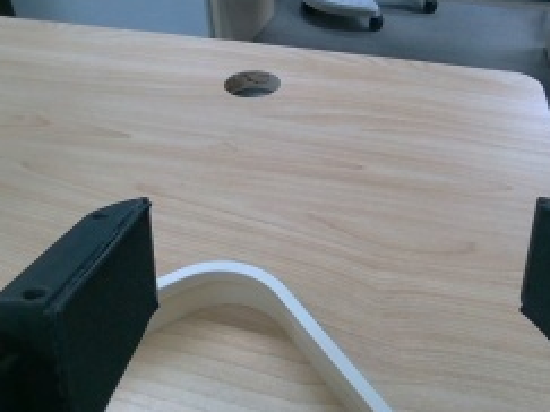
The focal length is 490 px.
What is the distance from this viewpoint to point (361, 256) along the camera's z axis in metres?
0.275

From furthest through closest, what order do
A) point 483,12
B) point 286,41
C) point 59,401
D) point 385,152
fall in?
1. point 483,12
2. point 286,41
3. point 385,152
4. point 59,401

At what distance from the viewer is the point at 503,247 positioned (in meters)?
0.276

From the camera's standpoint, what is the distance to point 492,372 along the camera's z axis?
220 millimetres

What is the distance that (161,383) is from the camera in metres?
0.223

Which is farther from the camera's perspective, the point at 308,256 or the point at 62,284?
the point at 308,256

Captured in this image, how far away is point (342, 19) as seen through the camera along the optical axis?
2.031 m

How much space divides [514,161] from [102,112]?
31.7cm

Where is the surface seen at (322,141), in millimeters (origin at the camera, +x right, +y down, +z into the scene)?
(35, -48, 362)

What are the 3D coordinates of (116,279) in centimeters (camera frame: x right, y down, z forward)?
(-2.6, 1.2, 8.1)

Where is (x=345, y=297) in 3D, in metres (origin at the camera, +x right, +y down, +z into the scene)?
(0.036, 0.047, 0.254)

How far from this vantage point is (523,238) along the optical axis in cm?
28.1

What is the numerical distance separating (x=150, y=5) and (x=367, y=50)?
31.09 inches

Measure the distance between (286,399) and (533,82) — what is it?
0.360 metres

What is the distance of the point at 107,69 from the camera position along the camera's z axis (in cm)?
45.9

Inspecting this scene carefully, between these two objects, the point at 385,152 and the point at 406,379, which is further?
the point at 385,152

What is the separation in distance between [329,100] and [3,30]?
1.238 ft

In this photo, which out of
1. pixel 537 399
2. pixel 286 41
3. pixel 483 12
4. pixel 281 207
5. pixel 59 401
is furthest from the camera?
pixel 483 12

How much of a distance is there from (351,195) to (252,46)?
245mm

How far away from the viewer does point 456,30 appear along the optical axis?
75.92 inches

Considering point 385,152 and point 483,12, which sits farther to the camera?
point 483,12

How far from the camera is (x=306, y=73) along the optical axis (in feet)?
1.452

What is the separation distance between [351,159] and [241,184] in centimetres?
8.0
